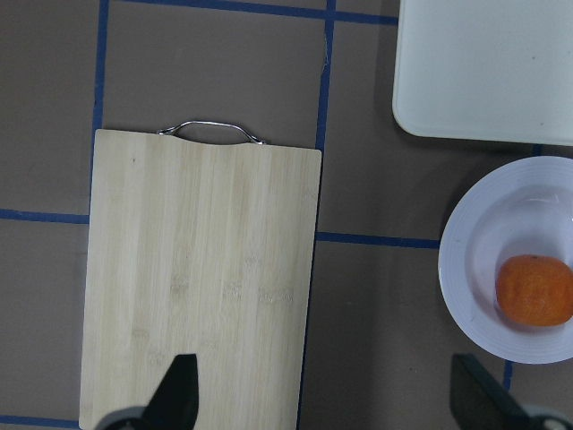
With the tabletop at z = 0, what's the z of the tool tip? The tips are 30.6 cm up.
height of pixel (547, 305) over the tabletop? It's 6.3 cm up.
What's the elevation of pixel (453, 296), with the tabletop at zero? Its height is 2.4 cm.
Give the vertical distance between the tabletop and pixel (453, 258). It's 2.3 cm up.
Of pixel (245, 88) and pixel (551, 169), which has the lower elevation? It's pixel (245, 88).
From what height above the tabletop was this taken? The camera is at 46.2 cm.
